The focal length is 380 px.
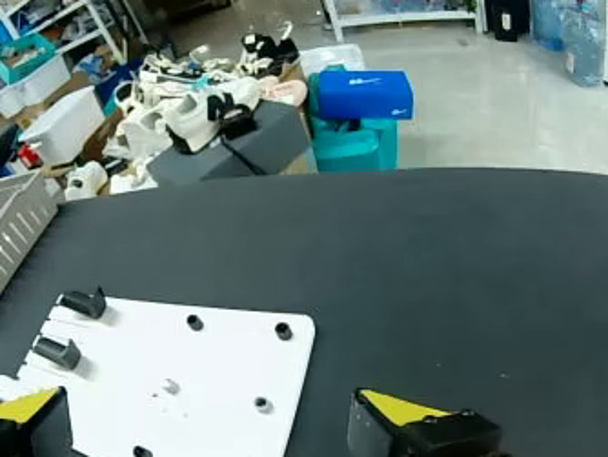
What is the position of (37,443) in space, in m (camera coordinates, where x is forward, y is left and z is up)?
(0.062, 0.059, -0.050)

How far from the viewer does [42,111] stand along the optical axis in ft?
6.914

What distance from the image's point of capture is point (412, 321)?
286mm

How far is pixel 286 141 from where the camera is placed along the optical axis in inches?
33.21

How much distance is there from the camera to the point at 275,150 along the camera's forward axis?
82.7 cm

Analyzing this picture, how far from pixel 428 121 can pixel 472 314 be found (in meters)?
1.709

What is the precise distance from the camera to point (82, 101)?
159.6cm

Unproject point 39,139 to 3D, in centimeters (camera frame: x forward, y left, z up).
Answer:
(145.1, 120.8, 45.0)

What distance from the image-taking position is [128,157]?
108.4 cm

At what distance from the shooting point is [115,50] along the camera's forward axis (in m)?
3.010

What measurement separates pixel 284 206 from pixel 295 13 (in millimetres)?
3924

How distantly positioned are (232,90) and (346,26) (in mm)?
2652

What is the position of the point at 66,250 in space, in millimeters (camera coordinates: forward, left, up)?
(452, 322, -27)

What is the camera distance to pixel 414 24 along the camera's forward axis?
2775 mm

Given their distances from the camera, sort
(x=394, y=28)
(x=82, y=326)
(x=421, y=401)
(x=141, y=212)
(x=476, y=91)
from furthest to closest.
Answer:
(x=394, y=28) > (x=476, y=91) > (x=141, y=212) > (x=82, y=326) > (x=421, y=401)

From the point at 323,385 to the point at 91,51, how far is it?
4012 millimetres

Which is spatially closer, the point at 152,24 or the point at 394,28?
the point at 394,28

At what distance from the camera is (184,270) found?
0.375 m

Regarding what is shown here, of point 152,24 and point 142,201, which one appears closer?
point 142,201

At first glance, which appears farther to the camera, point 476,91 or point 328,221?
point 476,91

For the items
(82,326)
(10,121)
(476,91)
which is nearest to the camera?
(82,326)

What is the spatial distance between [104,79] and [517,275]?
11.670 feet
